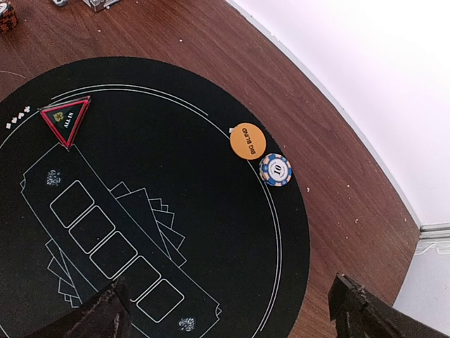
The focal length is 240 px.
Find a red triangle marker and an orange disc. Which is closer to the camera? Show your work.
Red triangle marker: pixel (63, 117), depth ≈ 22.7 cm
Orange disc: pixel (247, 139), depth ≈ 30.0 cm
Compare the depths: 22.7 < 30.0
Closer: red triangle marker
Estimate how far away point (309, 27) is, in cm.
32.9
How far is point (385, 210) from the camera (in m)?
0.376
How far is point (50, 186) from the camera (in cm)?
21.1
